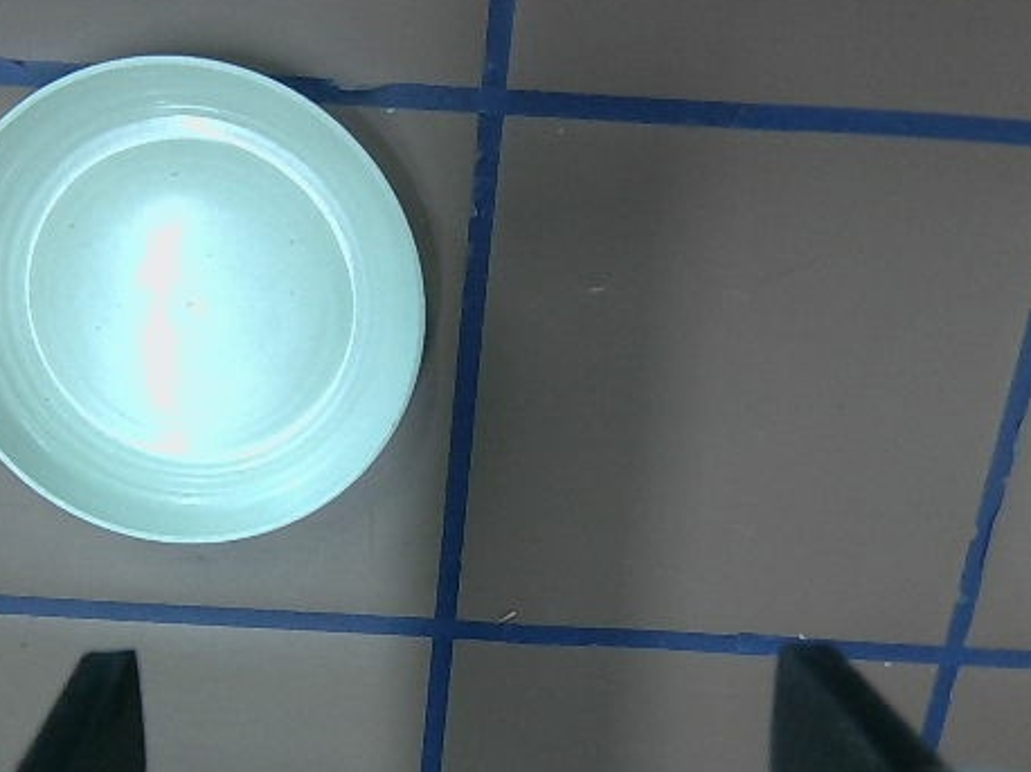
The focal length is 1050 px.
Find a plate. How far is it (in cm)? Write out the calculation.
Position in the image: (178, 280)
Endpoints: (178, 57), (178, 541)
Apparent span = 541 − 57 = 484 px
True span ≈ 19.3 cm
Depth = focal length × true span ÷ apparent span = 1050 × 19.3 ÷ 484 = 41.9 cm
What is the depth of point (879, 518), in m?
0.47
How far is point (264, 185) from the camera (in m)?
0.42
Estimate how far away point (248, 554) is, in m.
0.48
